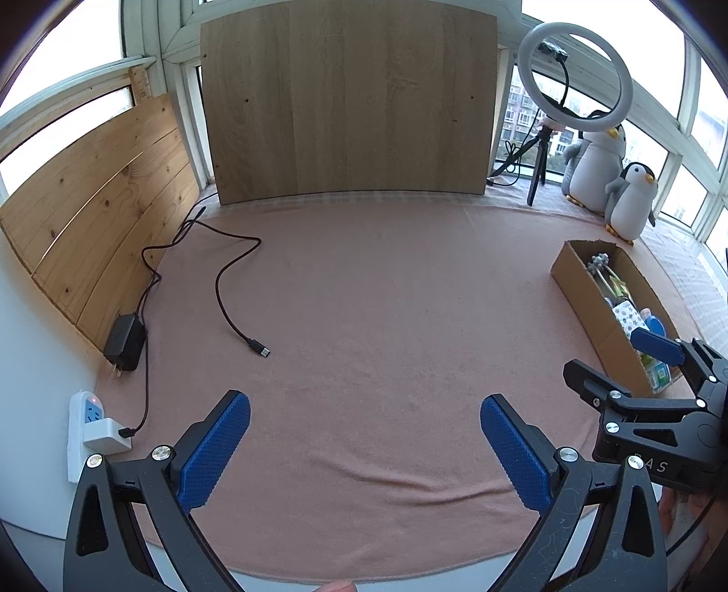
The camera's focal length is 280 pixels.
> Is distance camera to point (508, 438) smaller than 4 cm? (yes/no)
no
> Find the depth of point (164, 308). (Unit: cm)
In this image, the depth of point (164, 308) is roughly 33 cm.
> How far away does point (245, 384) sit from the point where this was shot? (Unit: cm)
The depth of point (245, 384) is 27 cm.
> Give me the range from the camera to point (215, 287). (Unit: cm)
Point (215, 287) lies at roughly 35 cm from the camera.
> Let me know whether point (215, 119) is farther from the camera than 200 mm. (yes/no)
yes
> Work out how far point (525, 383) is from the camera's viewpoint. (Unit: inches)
Relative to the camera, point (525, 383) sits at a depth of 10 in.
